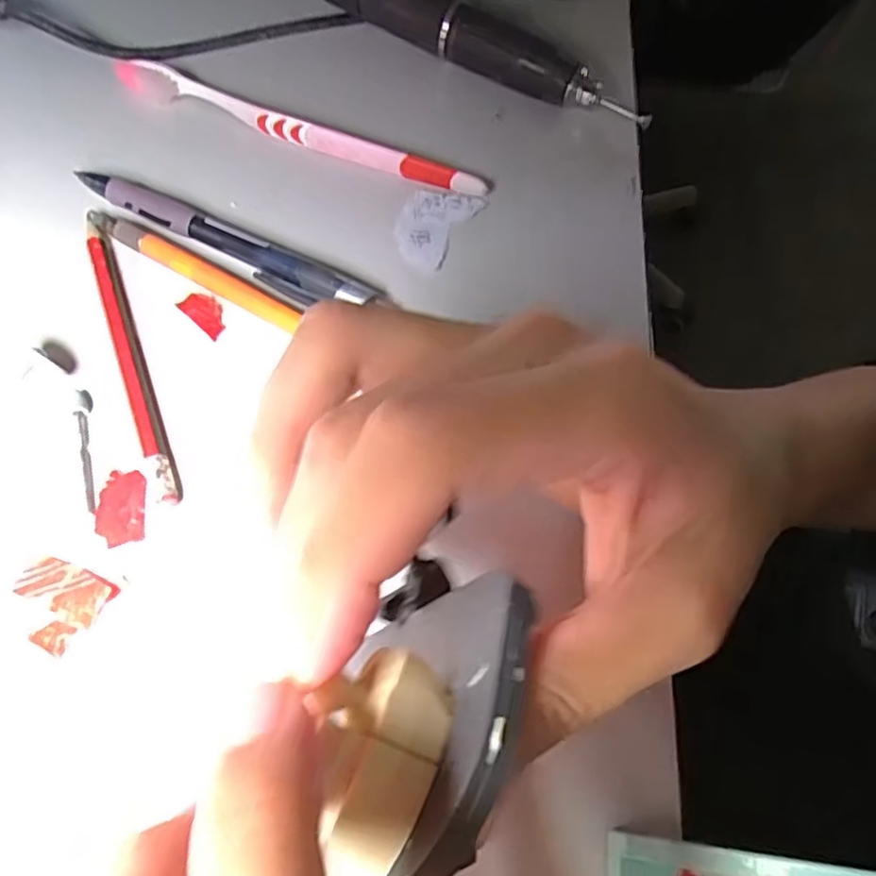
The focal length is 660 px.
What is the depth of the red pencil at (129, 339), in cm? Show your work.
Edge pixels: (95, 213), (171, 501)
Actual size across the view ≈ 10.6 cm
Size in pixels = √((171 − 95)² + (501 − 213)²) = 298 px
Distance = focal length × actual size ÷ size in pixels = 660 × 10.6 ÷ 298 = 23.5 cm
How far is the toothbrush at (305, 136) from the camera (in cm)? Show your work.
Edge pixels: (120, 69), (490, 192)
Actual size across the view ≈ 16.9 cm
Size in pixels = √((490 − 120)² + (192 − 69)²) = 390 px
Distance = focal length × actual size ÷ size in pixels = 660 × 16.9 ÷ 390 = 28.6 cm
